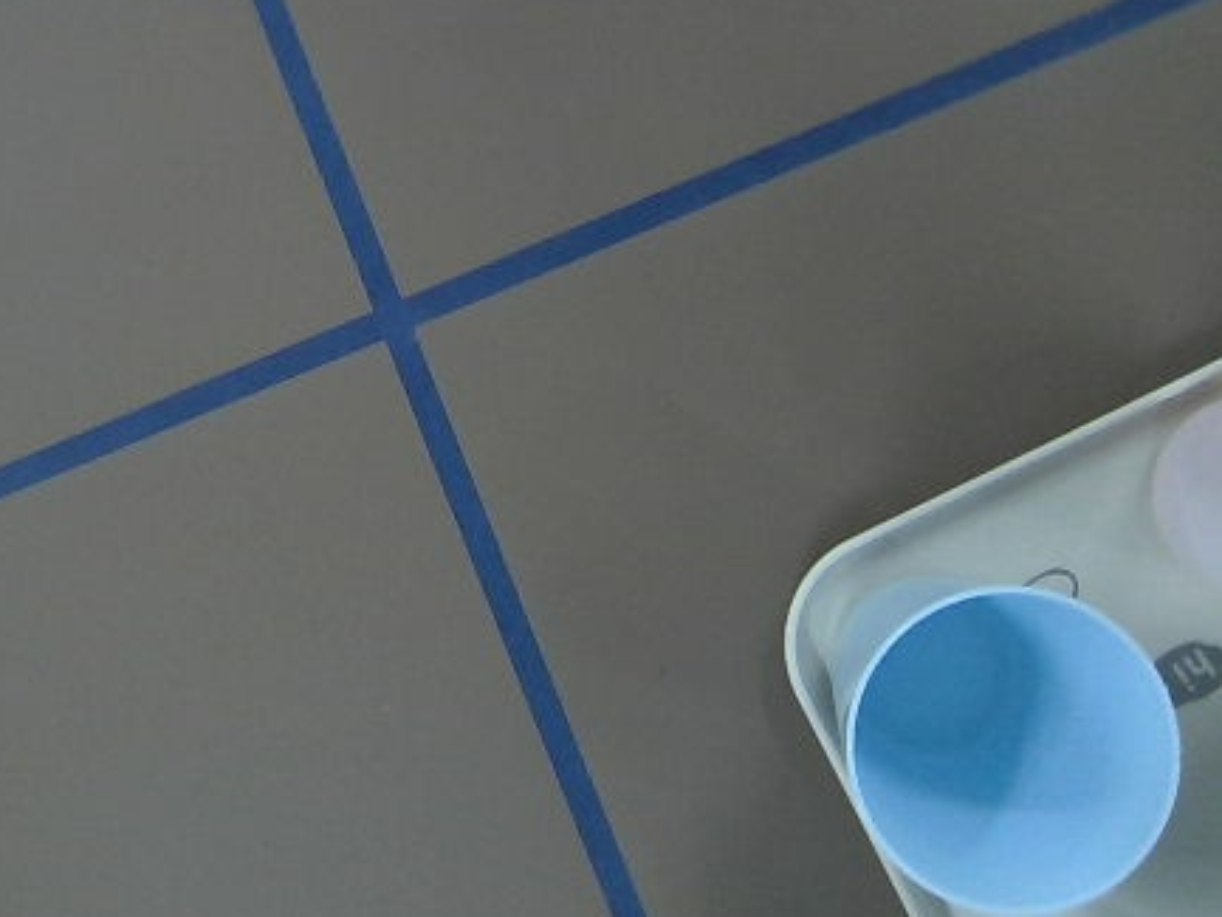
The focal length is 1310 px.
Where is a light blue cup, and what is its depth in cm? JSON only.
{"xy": [1008, 720], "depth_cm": 38.6}
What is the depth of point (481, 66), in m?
0.43
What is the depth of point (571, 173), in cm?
42.3
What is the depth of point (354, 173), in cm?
43.2
